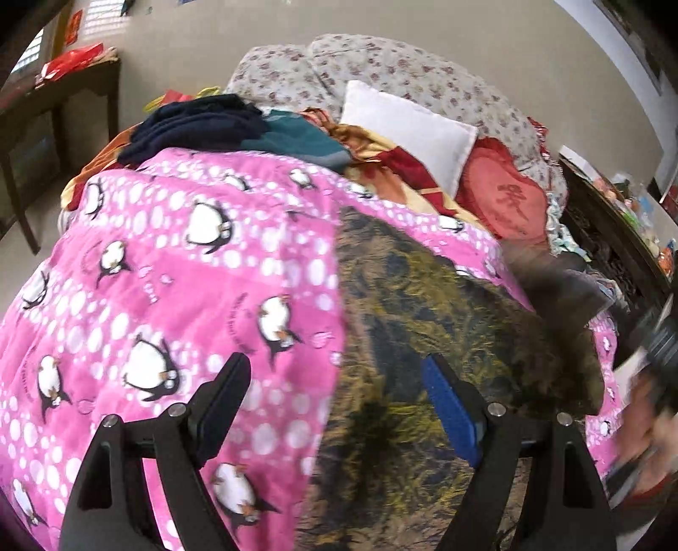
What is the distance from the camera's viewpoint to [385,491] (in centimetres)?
14.5

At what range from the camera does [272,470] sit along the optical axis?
14.1 cm

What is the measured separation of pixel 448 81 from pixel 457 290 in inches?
29.59

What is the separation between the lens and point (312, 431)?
0.166 meters

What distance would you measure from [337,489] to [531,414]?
0.757 ft

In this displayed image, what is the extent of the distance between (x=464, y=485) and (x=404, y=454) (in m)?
0.077

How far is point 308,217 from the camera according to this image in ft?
0.827

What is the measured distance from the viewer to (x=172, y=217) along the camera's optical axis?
0.698 feet

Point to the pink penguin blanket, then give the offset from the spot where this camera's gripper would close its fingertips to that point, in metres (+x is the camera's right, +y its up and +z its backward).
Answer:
(191, 263), offset (-0.133, 0.055, -0.082)

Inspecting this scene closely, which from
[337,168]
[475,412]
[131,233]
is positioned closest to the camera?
[475,412]

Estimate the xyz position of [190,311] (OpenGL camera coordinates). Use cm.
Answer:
(-12.0, -2.1, -19.1)

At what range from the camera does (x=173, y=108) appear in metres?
0.341

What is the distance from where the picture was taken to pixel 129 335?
15.9 cm

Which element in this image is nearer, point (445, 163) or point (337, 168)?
point (337, 168)

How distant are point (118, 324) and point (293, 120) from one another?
578 mm

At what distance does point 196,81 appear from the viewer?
813 millimetres

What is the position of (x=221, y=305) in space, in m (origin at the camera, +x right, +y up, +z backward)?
(-0.095, -0.017, -0.201)
